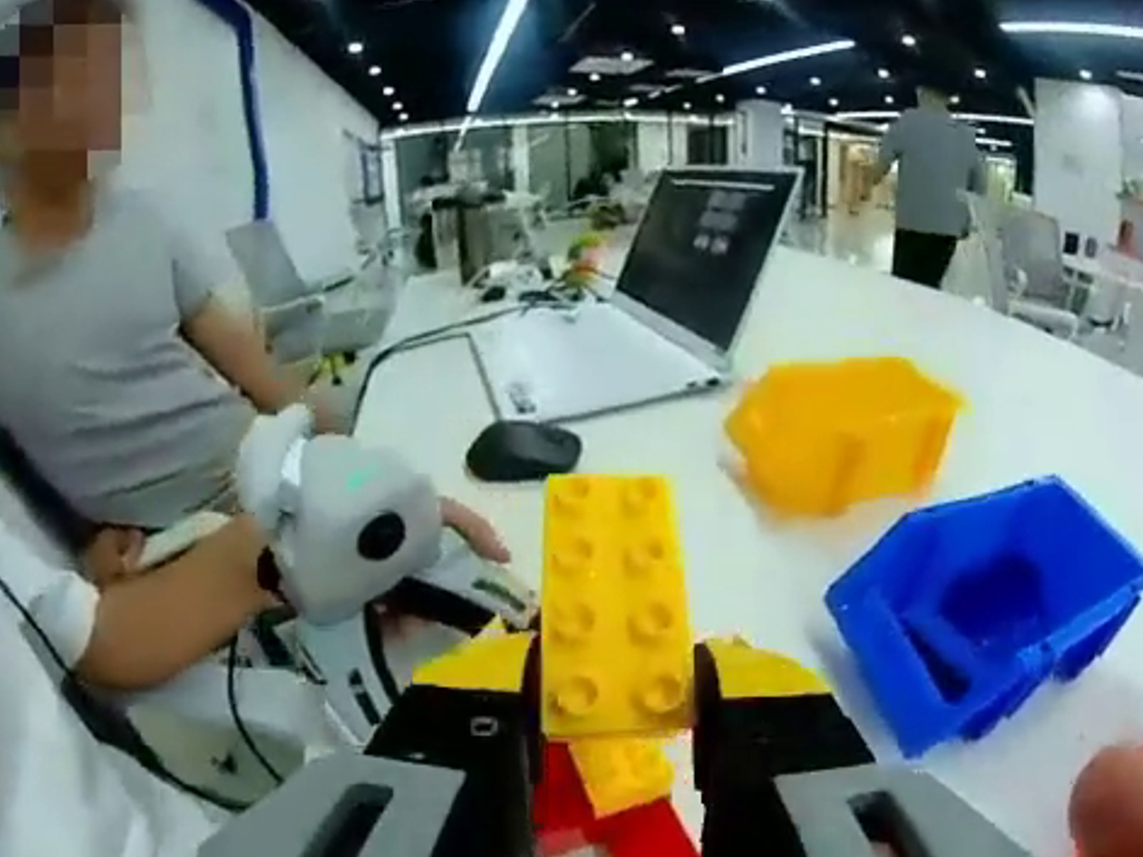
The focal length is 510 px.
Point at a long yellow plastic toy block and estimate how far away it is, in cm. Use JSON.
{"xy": [615, 603], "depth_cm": 11.3}
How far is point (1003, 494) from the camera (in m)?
0.236
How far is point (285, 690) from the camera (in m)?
0.279
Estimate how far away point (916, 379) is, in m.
0.393
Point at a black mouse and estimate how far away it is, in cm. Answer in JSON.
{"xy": [522, 447], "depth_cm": 41.2}
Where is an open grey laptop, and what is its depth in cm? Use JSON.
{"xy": [656, 285], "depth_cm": 70.7}
